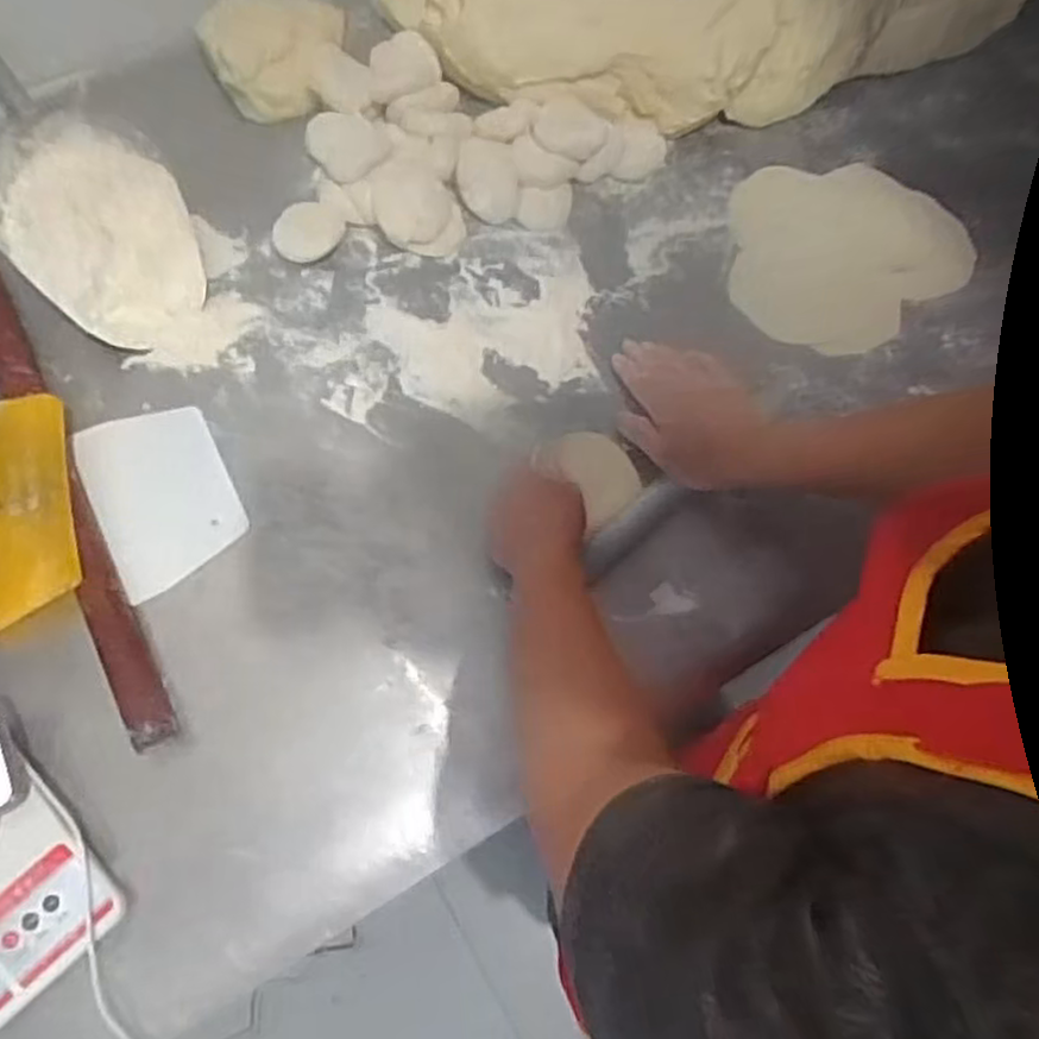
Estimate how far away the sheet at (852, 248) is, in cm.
76.6
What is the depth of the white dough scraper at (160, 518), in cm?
64.4
